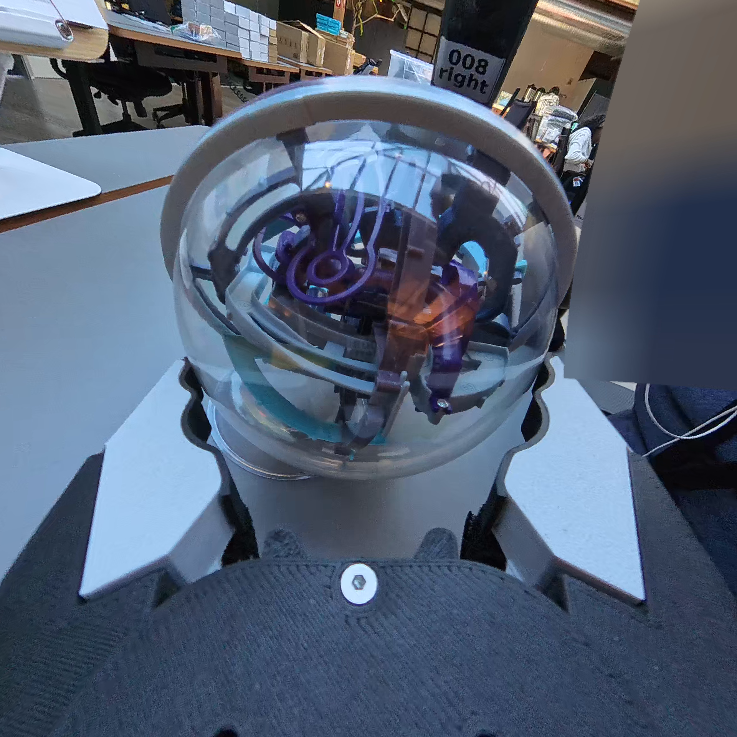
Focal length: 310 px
the camera and pixel x=427, y=323 more than 3.8 cm apart? yes
Determine the additional camera distance of pixel x=179, y=37 over pixel x=397, y=178. roughly 181.1 cm
How far back from the lens is pixel x=128, y=91? roughly 202.7 cm
Estimate the camera's range to pixel x=606, y=453. roughly 7.7 cm
